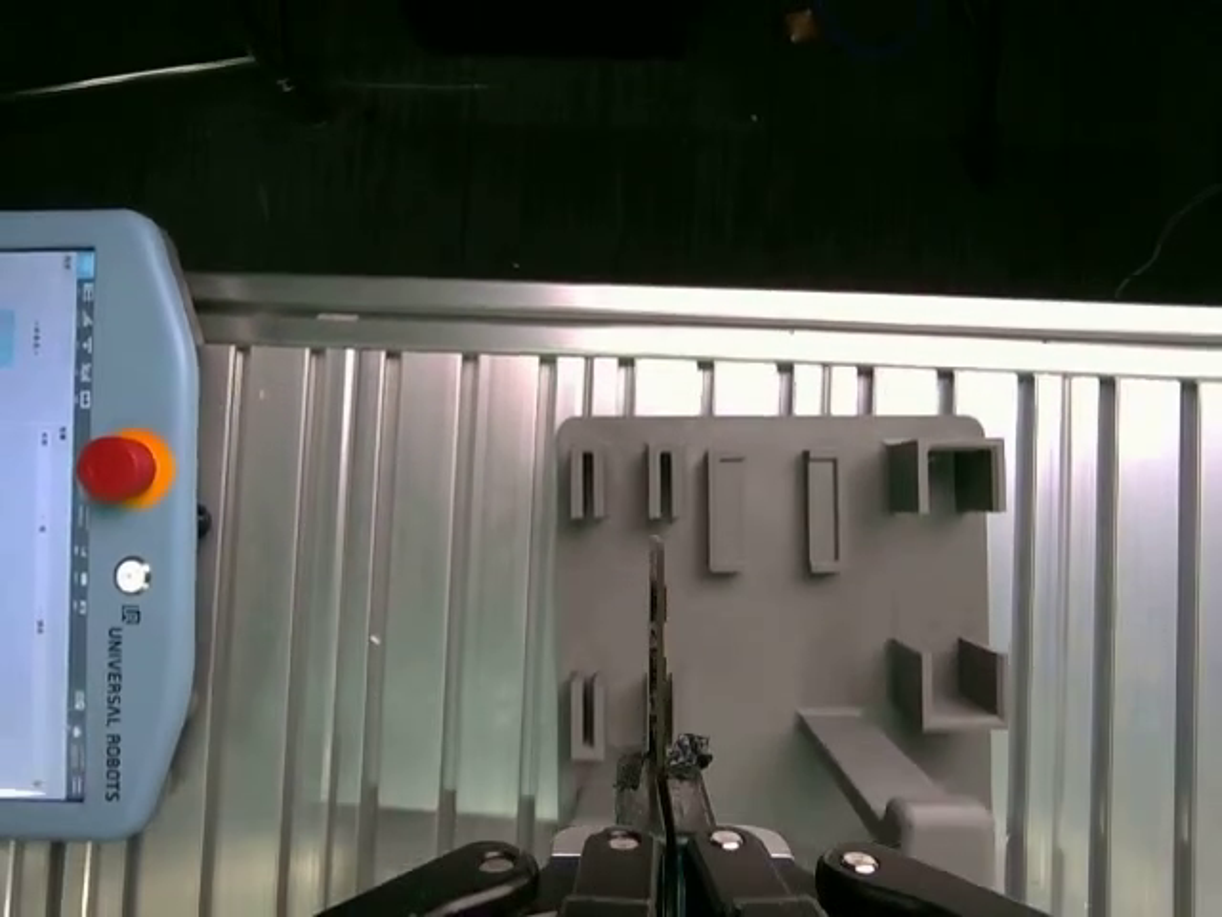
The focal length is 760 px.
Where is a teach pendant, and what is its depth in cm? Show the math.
Position in the image: (88, 516)
Edges: (100, 211), (100, 839)
Span in the image = 839 - 211 = 628 px
Real span ≈ 29.3 cm
Distance from the camera = focal length × real span / span in the image = 760 × 29.3 / 628 = 35.5 cm
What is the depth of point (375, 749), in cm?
37.6
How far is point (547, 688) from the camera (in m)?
0.373
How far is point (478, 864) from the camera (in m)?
0.101
